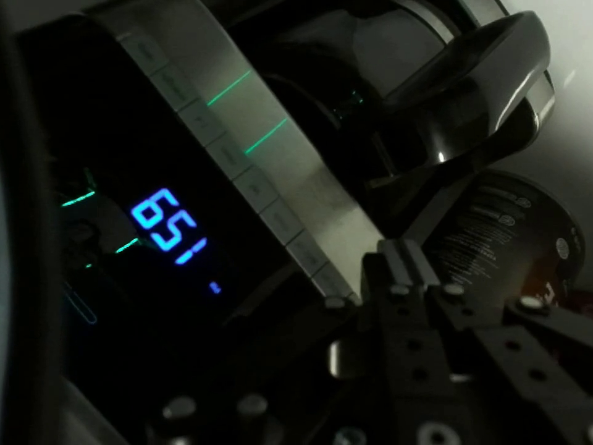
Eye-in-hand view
**Question:** What's the 3D distance the steel strip @ (x=309, y=173) to the dark can @ (x=494, y=247)?
**Answer:** Going straight from the steel strip @ (x=309, y=173) to the dark can @ (x=494, y=247) covers 19.4 cm.

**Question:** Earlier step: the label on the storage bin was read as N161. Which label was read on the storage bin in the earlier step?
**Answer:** N161.

**Question:** Give me the direct distance from the spot at (x=56, y=181) to the dark display panel @ (x=167, y=155).
**Answer:** In the real scene, the spot at (x=56, y=181) and the dark display panel @ (x=167, y=155) are separated by 3.8 cm, point to point.

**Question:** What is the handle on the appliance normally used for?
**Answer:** It is normally used for gripping the part it is attached to in order to move or lift it.

**Question:** Measure how far the spot at (x=518, y=188) and the spot at (x=378, y=22) are from each other.
**Answer:** The distance separating the spot at (x=518, y=188) and the spot at (x=378, y=22) is roughly 18.3 cm.

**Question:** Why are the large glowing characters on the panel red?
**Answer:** They are blue, not red.

**Question:** Compute the depth of the steel strip @ (x=309, y=173) in camera coordinates.
**Answer:** The z-distance from the camera to the steel strip @ (x=309, y=173) is 21.0 cm.

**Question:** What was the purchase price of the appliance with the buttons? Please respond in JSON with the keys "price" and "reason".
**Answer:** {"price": null, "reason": "The purchase price cannot be determined from the photo."}

